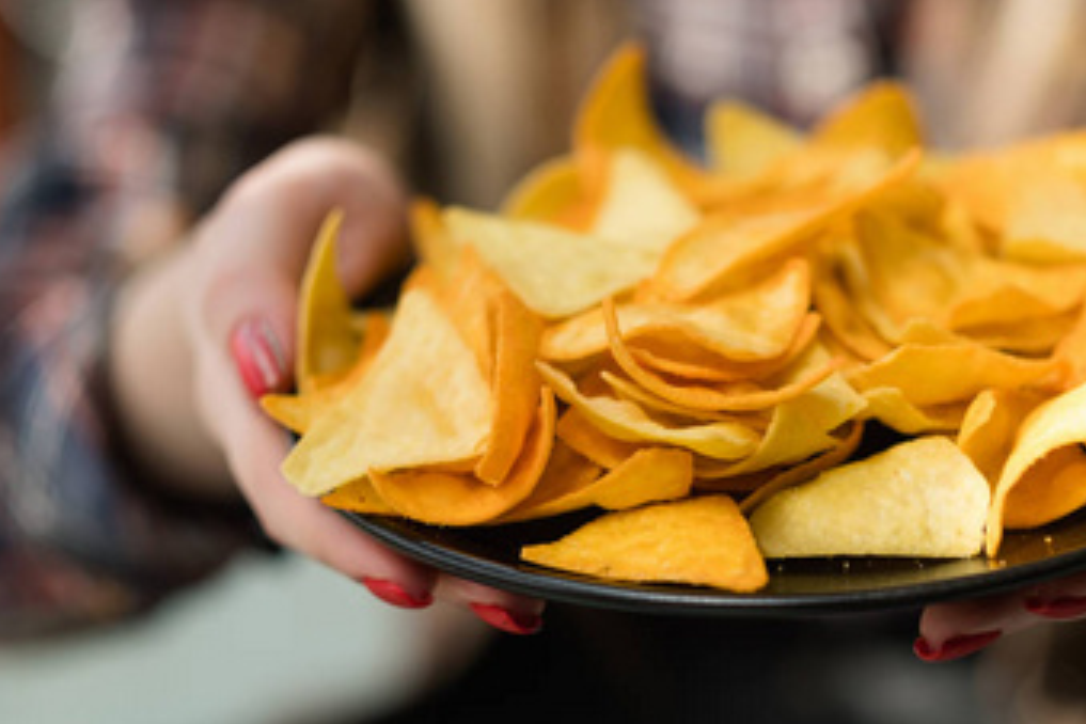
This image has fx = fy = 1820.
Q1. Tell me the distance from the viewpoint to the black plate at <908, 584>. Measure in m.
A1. It's 0.39 metres away.

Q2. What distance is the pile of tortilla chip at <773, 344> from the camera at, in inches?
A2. Depth: 17 inches.

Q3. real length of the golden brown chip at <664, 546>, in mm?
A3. around 51 millimetres

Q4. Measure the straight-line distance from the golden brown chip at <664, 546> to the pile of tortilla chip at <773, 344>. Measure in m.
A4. They're about 0.07 metres apart.

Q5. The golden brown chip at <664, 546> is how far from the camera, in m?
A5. Roughly 0.40 metres from the viewpoint.

